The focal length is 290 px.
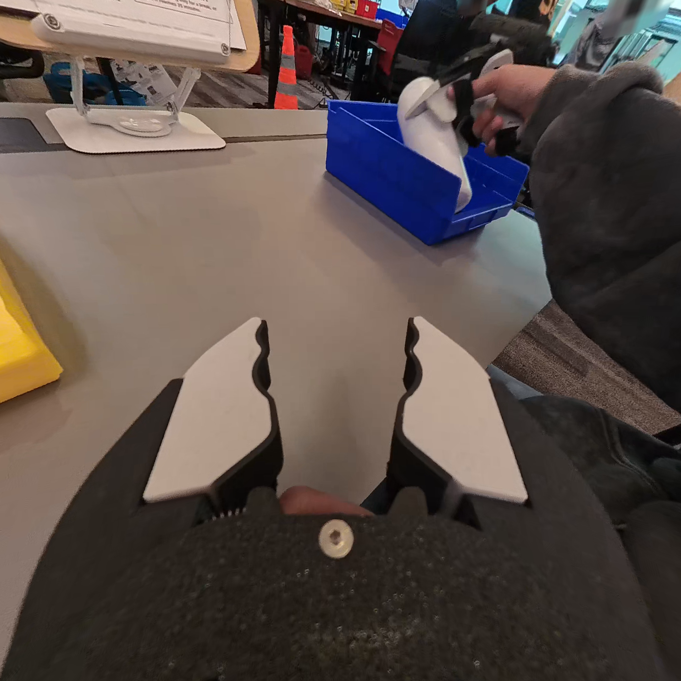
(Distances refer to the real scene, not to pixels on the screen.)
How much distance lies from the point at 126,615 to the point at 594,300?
1.307ft

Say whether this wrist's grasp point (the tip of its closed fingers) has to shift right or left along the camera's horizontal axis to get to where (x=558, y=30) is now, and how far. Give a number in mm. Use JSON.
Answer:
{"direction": "right", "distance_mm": 3069}

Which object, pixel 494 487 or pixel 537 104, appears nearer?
pixel 494 487

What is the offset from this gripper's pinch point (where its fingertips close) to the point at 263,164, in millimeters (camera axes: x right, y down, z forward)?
(-133, -297, 355)

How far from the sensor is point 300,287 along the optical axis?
320 mm

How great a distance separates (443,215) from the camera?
39.4 centimetres

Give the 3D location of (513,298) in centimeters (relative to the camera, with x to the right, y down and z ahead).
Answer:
(24.2, -5.8, 39.8)

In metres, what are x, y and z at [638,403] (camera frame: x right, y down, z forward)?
(1.364, 0.290, 1.309)

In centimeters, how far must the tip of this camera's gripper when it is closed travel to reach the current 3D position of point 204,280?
21.3

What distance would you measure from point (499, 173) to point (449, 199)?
0.669 feet

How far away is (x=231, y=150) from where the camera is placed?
0.51 meters

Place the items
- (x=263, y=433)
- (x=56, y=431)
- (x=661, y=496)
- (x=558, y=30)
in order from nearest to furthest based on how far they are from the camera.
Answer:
(x=263, y=433) < (x=56, y=431) < (x=661, y=496) < (x=558, y=30)

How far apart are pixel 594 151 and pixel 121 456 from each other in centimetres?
41.5

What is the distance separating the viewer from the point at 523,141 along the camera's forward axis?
35.2cm

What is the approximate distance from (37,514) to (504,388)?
0.24 meters

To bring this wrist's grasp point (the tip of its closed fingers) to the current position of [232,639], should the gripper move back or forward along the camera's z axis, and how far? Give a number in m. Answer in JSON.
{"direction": "back", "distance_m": 0.104}

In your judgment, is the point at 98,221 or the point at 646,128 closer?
the point at 646,128

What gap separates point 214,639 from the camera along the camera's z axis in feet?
0.13

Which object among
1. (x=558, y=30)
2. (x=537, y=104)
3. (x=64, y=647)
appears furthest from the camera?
(x=558, y=30)

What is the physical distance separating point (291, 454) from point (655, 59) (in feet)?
14.69

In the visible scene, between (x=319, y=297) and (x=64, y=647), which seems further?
(x=319, y=297)

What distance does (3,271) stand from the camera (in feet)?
0.68

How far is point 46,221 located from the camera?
0.30 metres

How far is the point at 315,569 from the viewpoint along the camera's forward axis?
0.149ft

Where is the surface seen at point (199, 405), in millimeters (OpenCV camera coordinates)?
(-39, 18, 80)

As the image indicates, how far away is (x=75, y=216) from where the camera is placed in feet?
1.03

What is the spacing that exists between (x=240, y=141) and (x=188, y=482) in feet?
2.13
